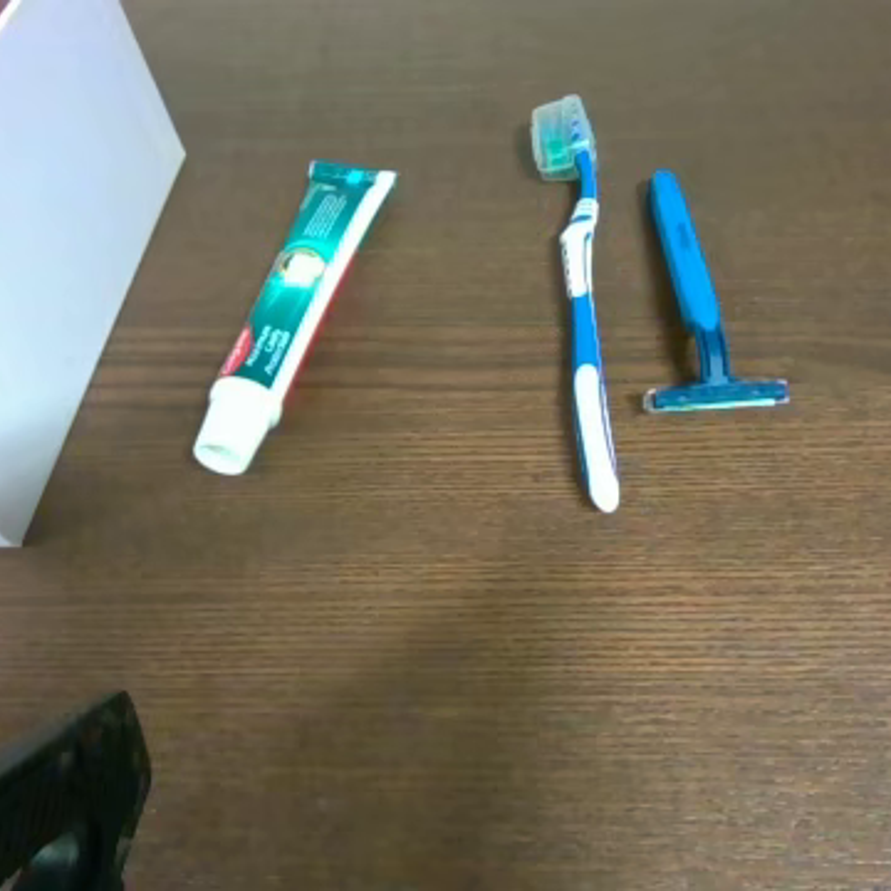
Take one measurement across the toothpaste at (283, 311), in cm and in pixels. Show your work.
Real size ≈ 2.2 cm
Edge pixels: (257, 299), (315, 327)
Size in the image = sqrt((315 - 257)^2 + (327 - 299)^2) = 64 px
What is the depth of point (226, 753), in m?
0.199
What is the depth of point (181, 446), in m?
0.255
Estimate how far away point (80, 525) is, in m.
0.239
